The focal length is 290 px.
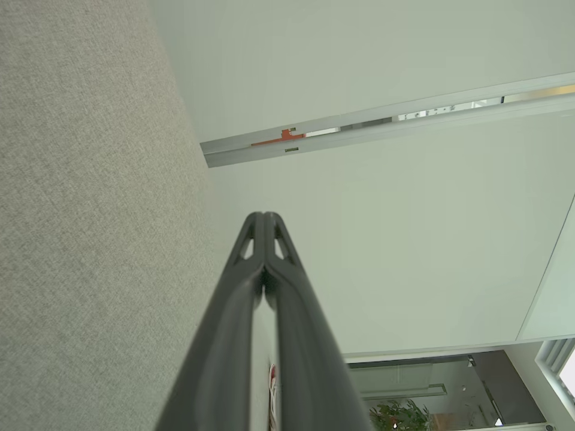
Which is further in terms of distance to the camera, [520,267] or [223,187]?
[520,267]

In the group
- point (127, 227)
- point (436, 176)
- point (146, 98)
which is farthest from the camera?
point (436, 176)

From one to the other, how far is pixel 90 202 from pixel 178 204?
126mm

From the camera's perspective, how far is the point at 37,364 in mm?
143

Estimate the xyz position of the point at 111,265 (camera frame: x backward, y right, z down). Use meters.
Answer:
(-0.203, -0.129, 0.037)

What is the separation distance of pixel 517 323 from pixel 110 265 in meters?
1.392

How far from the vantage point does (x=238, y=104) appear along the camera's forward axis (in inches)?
27.18

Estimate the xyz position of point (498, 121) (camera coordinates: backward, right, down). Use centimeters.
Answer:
(-72.7, 49.9, -22.3)

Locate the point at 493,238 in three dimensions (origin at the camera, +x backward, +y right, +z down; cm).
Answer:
(-91.8, 60.6, 6.7)

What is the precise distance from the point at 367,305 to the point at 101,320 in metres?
1.021

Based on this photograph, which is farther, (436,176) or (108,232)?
(436,176)

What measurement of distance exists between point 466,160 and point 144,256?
2.655ft

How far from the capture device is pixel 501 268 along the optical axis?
3.233ft

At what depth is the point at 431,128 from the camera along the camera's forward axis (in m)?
0.732

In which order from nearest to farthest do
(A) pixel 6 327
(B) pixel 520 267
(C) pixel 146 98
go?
1. (A) pixel 6 327
2. (C) pixel 146 98
3. (B) pixel 520 267

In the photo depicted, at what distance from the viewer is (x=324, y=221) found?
88.4cm

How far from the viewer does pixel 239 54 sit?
62.8 centimetres

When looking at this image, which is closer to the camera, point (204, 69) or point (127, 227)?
point (127, 227)

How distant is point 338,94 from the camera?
2.237ft

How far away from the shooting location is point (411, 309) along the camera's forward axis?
3.606 feet

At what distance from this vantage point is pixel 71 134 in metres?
0.178

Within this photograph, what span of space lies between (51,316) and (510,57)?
0.876 m

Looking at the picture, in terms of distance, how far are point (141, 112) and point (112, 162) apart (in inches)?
3.06
